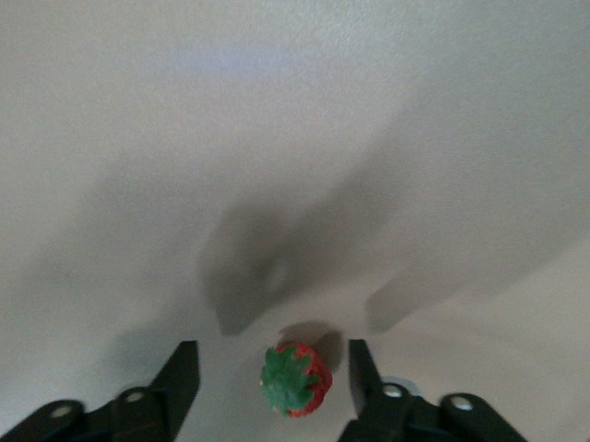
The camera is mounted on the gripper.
**Question:** How much distance separates the camera from the point at column 568, row 410? Use a full sentence.
**Answer:** The point at column 568, row 410 appears at a camera distance of 17.5 centimeters.

**Question:** Is it the point at column 66, row 225 or the point at column 254, row 71 that's closer to the camera? Use a full sentence.
**Answer:** Looking at the point at column 66, row 225 and the point at column 254, row 71, what sits nearer the lens is the point at column 254, row 71.

**Question:** Looking at this photo, what's the depth of the point at column 402, row 270? Use a full sentence.
**Answer:** Relative to the camera, the point at column 402, row 270 sits at a depth of 15.6 centimeters.

